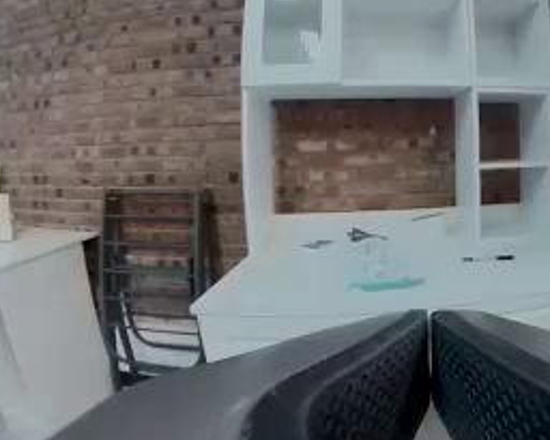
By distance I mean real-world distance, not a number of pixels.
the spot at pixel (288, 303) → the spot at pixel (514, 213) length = 913 millimetres
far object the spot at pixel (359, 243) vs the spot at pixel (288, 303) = The spot at pixel (359, 243)
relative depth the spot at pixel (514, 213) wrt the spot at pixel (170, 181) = -457 millimetres
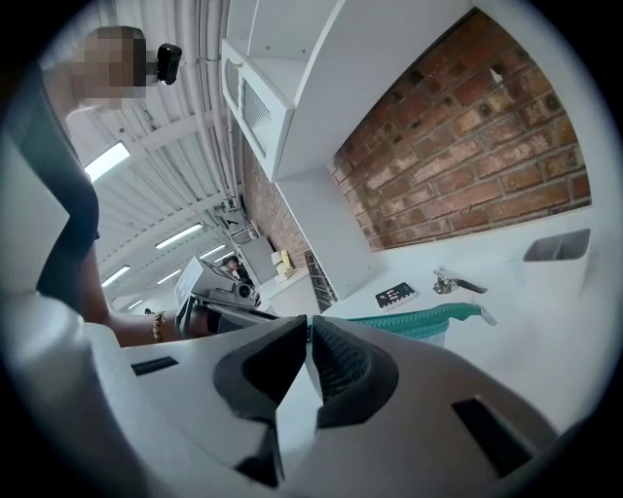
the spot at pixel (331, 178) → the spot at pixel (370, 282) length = 453 millimetres
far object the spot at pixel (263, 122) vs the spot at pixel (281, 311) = The spot at pixel (281, 311)
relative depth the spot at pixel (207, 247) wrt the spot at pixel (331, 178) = 3082 millimetres
